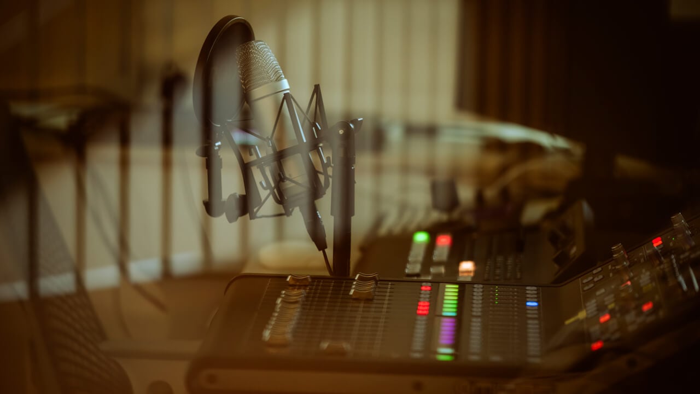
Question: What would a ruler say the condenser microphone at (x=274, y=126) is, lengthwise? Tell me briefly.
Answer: Best guess, 25.0 centimeters.

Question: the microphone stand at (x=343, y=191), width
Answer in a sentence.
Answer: That'd be about 2.8 centimeters.

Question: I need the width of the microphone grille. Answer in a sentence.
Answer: It measures about 5.1 centimeters.

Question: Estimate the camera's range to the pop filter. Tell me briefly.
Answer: Close to 94.1 centimeters.

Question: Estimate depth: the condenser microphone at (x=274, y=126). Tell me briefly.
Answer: About 95.8 centimeters.

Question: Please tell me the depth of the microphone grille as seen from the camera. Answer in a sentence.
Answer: It's about 96.3 centimeters away.

